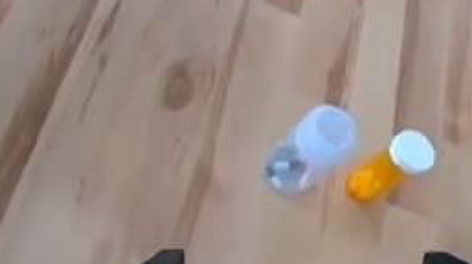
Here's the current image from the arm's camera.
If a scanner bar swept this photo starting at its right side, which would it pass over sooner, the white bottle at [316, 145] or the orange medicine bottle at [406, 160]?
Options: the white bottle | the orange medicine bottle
the orange medicine bottle
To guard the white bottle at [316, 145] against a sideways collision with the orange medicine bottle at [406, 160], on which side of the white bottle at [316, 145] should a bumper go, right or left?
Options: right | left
right
